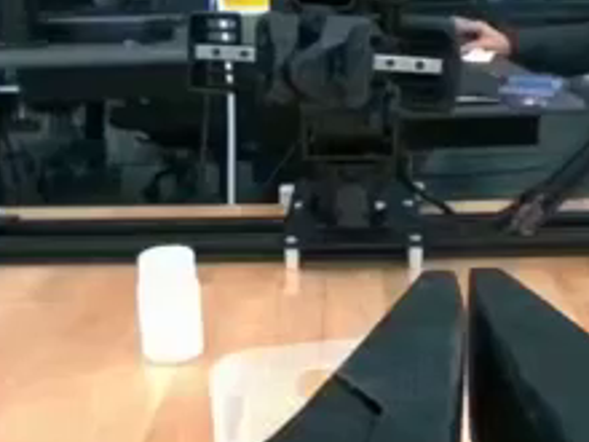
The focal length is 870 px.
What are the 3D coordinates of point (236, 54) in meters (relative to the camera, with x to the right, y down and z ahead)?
(-0.040, -0.118, 0.610)

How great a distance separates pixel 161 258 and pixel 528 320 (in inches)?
20.04

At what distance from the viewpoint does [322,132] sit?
739mm

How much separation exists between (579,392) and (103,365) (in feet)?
1.810

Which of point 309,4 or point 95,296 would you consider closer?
point 309,4

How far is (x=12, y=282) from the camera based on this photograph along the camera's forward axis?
2.466ft

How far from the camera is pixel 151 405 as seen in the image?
1.774ft

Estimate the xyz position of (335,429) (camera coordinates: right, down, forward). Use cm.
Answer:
(0.3, 1.6, 6.6)

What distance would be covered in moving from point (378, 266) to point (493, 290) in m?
0.663

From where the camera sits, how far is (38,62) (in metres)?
1.126

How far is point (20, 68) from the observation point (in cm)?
113.2

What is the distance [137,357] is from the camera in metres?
0.602

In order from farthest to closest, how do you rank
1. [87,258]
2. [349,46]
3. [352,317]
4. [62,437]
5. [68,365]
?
[87,258], [352,317], [68,365], [349,46], [62,437]

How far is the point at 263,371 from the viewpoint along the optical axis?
0.416m

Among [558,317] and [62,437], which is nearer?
[558,317]

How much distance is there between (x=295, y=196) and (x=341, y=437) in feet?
2.546

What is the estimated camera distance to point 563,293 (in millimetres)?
679

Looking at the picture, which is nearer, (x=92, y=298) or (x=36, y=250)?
(x=92, y=298)

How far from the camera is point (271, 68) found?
0.570m

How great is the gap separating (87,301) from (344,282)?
0.678 ft

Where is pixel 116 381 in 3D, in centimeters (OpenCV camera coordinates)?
(-11.3, 10.2, 57.4)

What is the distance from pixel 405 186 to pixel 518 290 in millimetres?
701

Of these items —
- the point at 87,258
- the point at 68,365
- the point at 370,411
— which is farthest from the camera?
the point at 87,258
